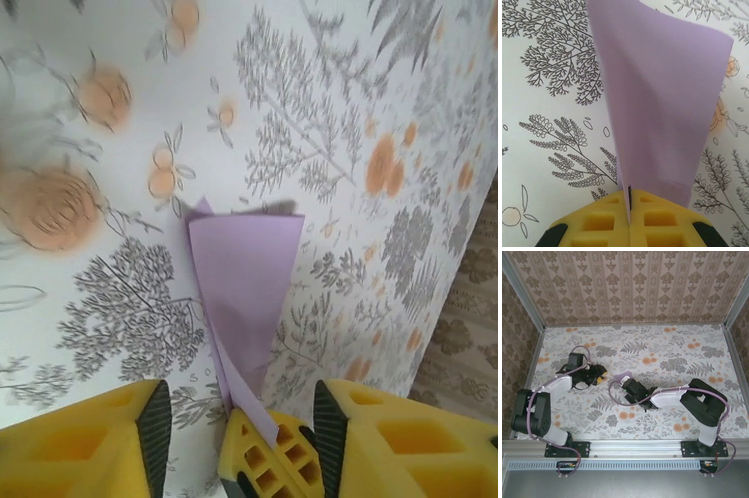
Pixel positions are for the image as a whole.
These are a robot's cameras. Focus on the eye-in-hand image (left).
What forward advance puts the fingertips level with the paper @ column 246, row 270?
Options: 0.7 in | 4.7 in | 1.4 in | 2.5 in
4.7 in
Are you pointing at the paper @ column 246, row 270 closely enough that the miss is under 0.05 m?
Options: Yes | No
Yes
